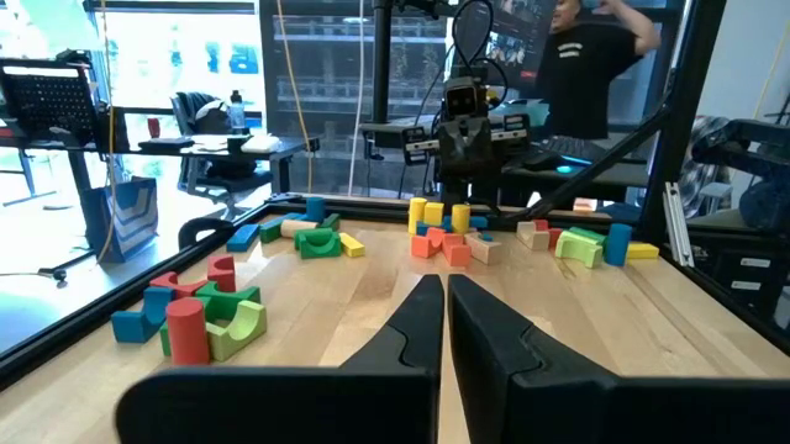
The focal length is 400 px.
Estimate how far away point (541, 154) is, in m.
1.038
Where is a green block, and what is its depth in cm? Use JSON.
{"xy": [314, 250], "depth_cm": 59.7}
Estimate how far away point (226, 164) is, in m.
2.842
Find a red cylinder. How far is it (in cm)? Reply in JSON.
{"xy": [185, 308], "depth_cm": 33.8}
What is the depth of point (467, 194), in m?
0.740
